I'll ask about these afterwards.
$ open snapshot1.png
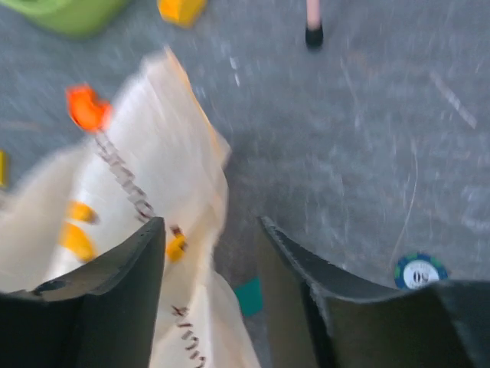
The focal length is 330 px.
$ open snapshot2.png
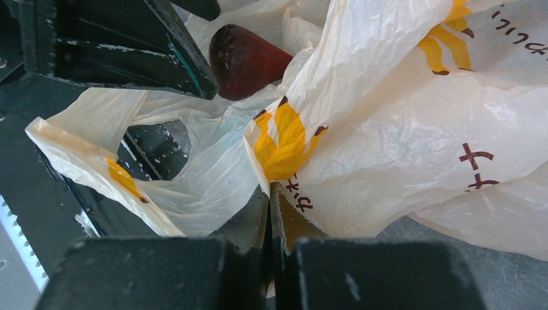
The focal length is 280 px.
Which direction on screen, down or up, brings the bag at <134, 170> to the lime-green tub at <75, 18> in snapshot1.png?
Up.
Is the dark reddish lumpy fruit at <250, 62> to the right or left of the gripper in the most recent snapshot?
Left.
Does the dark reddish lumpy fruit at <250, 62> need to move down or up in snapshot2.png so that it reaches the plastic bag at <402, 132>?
Down.
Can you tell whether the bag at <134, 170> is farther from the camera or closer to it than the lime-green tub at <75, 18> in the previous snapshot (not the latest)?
Closer.
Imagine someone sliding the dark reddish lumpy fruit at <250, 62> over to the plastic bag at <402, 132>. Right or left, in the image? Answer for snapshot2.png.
Right.
